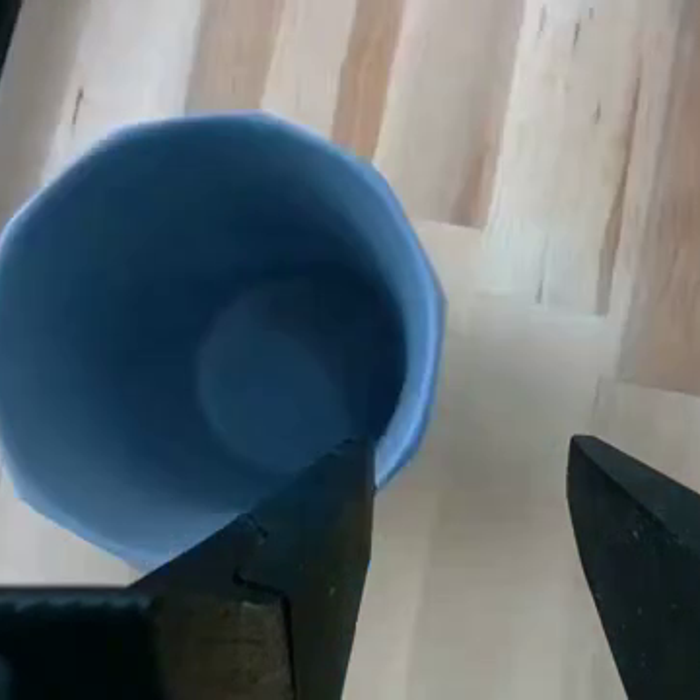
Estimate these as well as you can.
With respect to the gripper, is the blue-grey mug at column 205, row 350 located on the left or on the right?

left

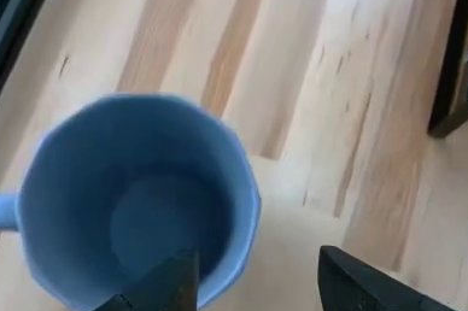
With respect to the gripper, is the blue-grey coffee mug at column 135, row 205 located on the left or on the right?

left

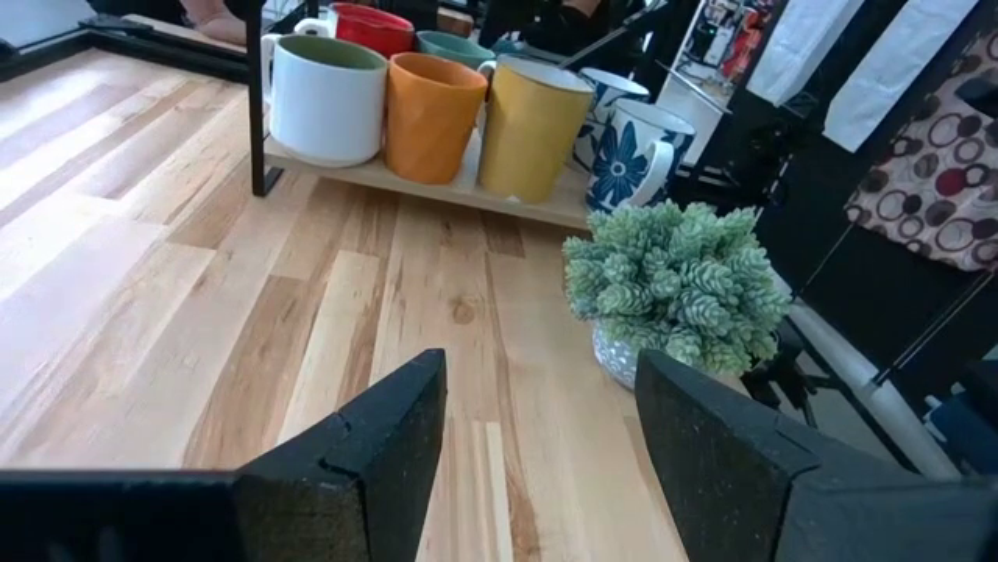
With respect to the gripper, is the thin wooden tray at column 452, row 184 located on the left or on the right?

left

